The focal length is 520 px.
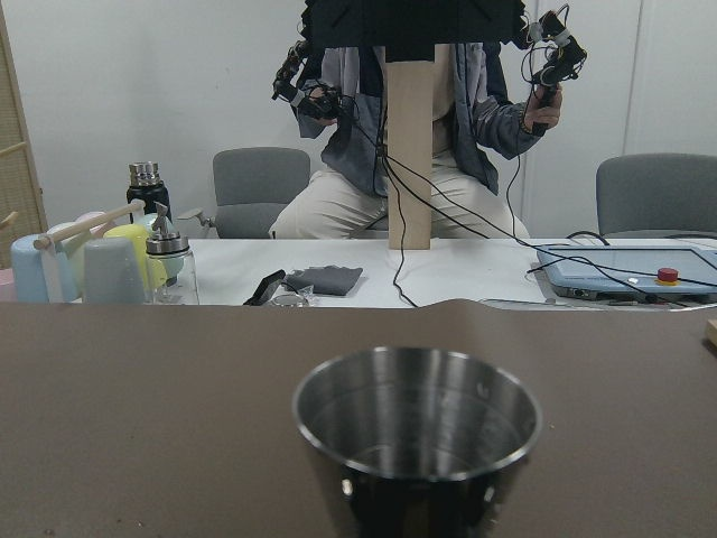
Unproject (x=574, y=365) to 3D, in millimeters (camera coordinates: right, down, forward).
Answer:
(183, 80, 443)

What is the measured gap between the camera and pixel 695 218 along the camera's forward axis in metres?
1.693

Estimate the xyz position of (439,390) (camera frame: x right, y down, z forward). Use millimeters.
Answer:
(39, 57, 252)

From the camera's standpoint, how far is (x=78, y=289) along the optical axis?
67.5 centimetres

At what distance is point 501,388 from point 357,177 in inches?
49.30

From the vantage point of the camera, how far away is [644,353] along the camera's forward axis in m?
0.461

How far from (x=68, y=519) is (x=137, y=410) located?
109 millimetres

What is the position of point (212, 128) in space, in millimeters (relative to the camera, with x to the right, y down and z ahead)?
(-681, -667, 2418)

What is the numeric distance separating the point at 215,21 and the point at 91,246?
1.971 m

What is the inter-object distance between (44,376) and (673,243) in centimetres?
114.4

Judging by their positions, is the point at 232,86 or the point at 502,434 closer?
the point at 502,434

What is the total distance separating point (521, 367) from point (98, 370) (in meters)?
0.370

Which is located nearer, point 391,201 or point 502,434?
point 502,434

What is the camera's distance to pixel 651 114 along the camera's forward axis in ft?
7.470

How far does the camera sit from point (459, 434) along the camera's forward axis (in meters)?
0.245

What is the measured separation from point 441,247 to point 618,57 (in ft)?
5.357

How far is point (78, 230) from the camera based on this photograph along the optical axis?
69.0cm

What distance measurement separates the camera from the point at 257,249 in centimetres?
120.3

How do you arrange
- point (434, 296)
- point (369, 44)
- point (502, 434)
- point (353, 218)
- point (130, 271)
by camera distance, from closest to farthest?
point (502, 434), point (130, 271), point (434, 296), point (369, 44), point (353, 218)

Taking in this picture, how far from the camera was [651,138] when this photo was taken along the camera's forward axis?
90.79 inches

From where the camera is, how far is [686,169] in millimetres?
1655

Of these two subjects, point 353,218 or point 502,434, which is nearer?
point 502,434

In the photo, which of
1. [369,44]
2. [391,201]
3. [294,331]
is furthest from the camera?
[391,201]
